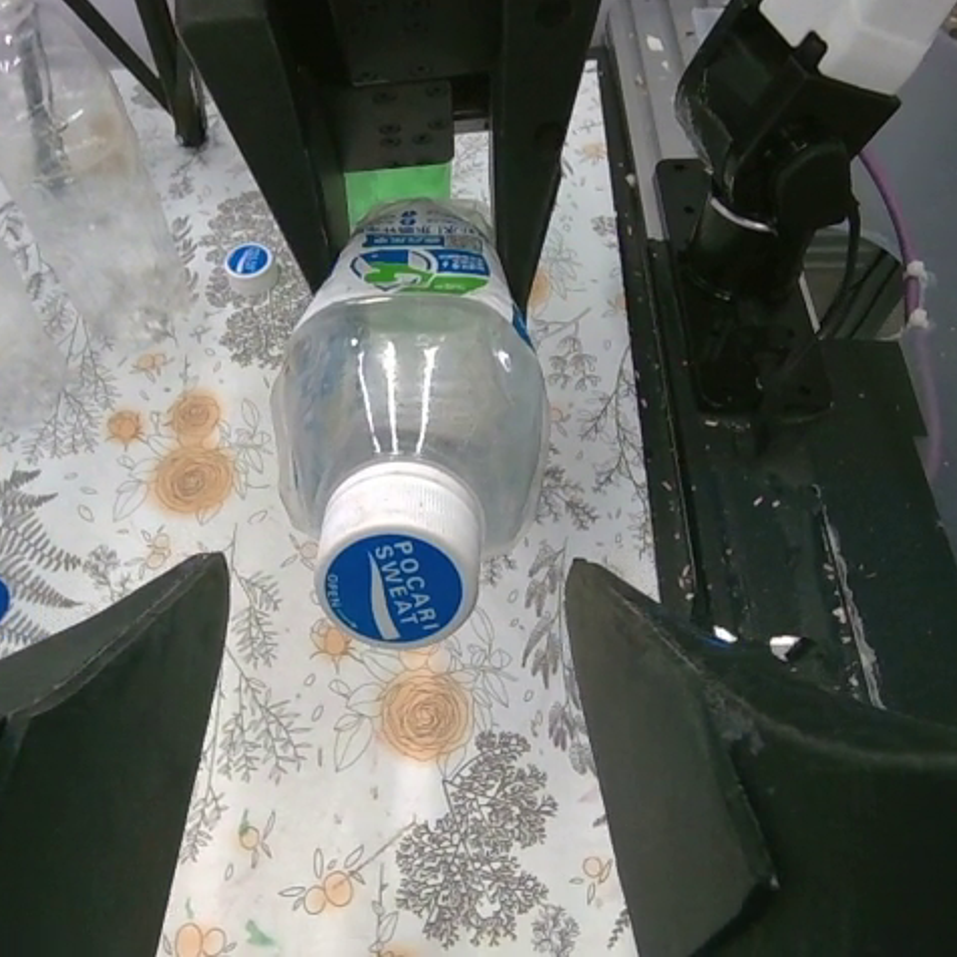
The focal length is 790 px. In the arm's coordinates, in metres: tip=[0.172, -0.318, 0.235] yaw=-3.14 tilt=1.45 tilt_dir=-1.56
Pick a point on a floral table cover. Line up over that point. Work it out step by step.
Floral table cover: pixel (395, 805)
Spot straight below the gripper: (397, 577)
Offset right in the image ≈ -0.015 m
Offset up in the image ≈ -0.002 m
Image right, in the arm's axes = (cos(yaw), sin(yaw)) = (cos(-3.14), sin(-3.14)) = (-1.000, -0.002)
Image up, in the arm's axes = (-sin(yaw), cos(yaw)) = (0.002, -1.000)
Move = offset right · image right + offset up · image up = -0.015 · (-1.000, -0.002) + (-0.002) · (0.002, -1.000) = (0.015, 0.002) m
New position = tip + move = (0.172, -0.318) + (0.015, 0.002) = (0.187, -0.316) m
Distance to move = √(0.015² + 0.002²) = 0.015 m
Lined up before the move (within 0.02 m)? 0.015 < 0.02, so yes
